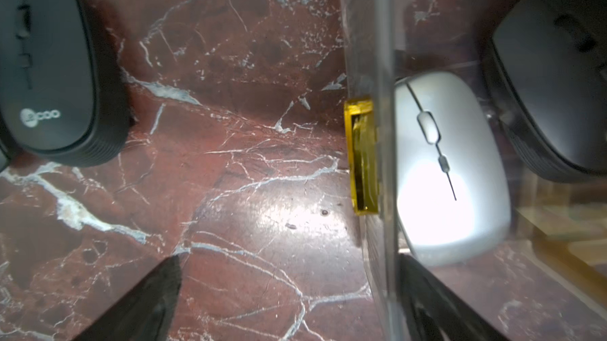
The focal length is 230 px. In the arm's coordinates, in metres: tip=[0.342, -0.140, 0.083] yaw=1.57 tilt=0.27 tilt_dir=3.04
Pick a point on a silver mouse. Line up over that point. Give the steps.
Silver mouse: pixel (451, 167)
Spot straight below the gripper: (284, 194)
Error right in the image ≈ 0.080 m
Error up in the image ≈ 0.032 m
Image right, in the arm's axes = (cos(yaw), sin(yaw)) = (cos(1.57), sin(1.57)) = (0.001, 1.000)
Image up, in the arm's axes = (-sin(yaw), cos(yaw)) = (-1.000, 0.001)
Move = error right × image right + error up × image up = 0.080 × (0.001, 1.000) + 0.032 × (-1.000, 0.001) = (-0.032, 0.080) m
New position = tip + move = (0.342, -0.140) + (-0.032, 0.080) = (0.310, -0.060) m
Distance to move = √((-0.032)² + 0.080²) = 0.086 m
Lined up before the move (within 0.02 m)? 0.086 ≥ 0.02, so no
